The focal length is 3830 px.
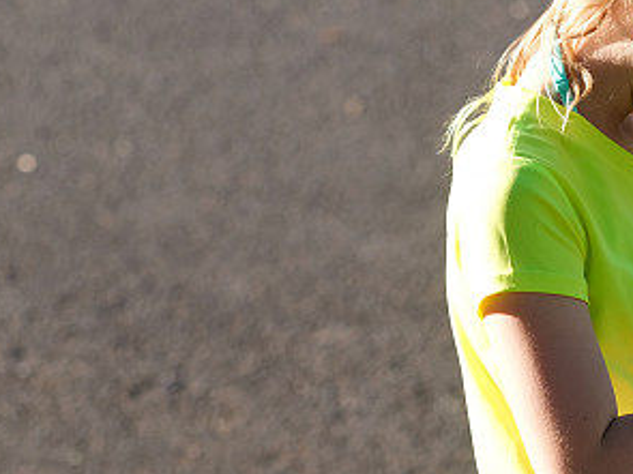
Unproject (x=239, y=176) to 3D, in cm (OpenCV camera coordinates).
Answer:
(-22, -17, 1114)

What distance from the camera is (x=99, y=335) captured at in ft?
32.4

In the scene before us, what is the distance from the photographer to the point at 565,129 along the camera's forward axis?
4.52 m

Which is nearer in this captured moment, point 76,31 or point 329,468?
point 329,468

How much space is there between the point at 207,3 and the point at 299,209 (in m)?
2.02

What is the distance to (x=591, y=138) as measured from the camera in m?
4.54

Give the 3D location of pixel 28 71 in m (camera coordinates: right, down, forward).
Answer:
(-0.91, -0.52, 12.09)

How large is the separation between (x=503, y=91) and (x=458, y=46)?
755 centimetres

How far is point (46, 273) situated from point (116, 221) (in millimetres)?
476

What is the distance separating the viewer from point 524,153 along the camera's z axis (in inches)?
173

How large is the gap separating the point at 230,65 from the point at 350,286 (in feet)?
6.64

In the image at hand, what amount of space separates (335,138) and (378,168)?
297 mm

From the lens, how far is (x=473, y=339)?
456 cm

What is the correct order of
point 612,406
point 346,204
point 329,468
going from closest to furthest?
point 612,406, point 329,468, point 346,204

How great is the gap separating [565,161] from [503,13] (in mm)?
8126

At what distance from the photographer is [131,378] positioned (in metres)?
9.59

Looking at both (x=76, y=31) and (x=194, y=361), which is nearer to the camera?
(x=194, y=361)

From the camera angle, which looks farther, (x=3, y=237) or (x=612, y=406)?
(x=3, y=237)

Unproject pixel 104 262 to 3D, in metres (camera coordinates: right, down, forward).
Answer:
(-0.58, 0.07, 10.40)

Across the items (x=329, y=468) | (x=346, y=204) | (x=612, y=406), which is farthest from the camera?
(x=346, y=204)

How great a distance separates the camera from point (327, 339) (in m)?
9.89

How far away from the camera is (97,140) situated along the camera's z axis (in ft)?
37.5

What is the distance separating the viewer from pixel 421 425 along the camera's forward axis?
9.29m
